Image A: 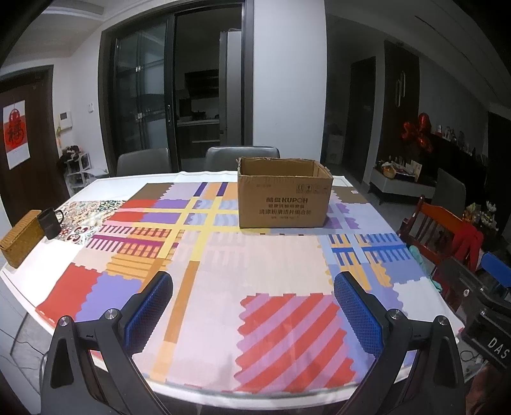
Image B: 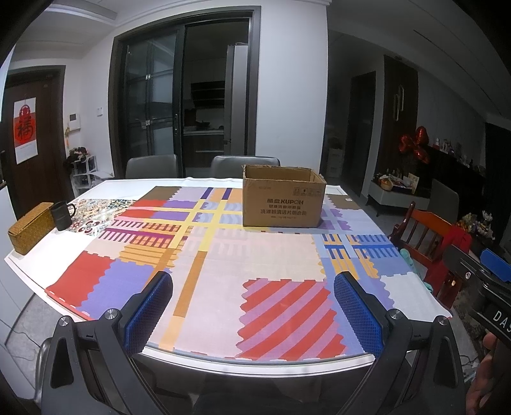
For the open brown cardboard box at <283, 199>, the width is 23.2 cm.
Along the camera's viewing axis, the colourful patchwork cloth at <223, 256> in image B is 46.4 cm out.
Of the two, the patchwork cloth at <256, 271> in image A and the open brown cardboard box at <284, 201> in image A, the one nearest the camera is the patchwork cloth.
